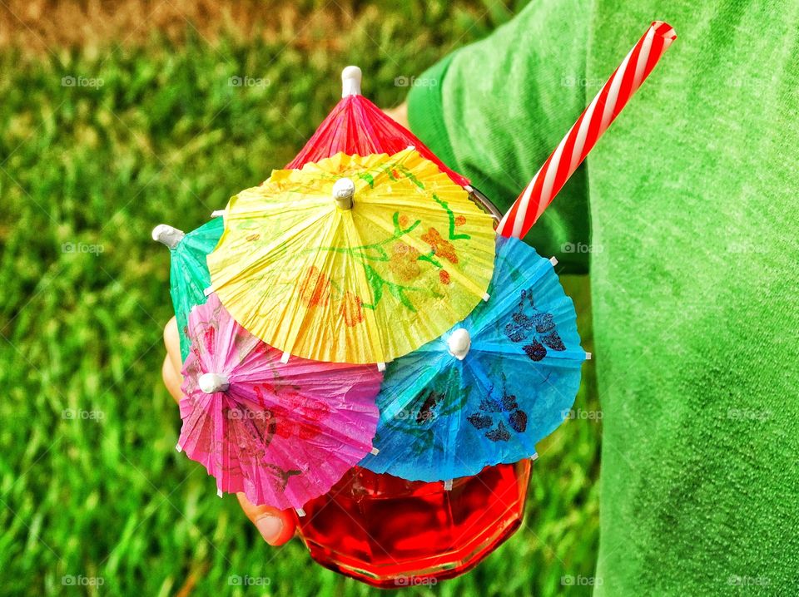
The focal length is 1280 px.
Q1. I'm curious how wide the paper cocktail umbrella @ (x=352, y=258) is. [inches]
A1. 3.7 inches.

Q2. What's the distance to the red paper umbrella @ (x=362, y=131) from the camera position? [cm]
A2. 47.6 centimeters.

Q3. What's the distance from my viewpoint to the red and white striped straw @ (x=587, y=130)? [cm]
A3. 45.1 centimeters.

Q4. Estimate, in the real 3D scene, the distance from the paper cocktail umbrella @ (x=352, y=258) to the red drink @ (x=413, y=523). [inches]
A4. 4.5 inches.

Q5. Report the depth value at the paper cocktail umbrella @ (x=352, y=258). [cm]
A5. 41.5 centimeters.

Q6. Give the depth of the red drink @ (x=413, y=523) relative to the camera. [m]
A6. 0.472 meters.

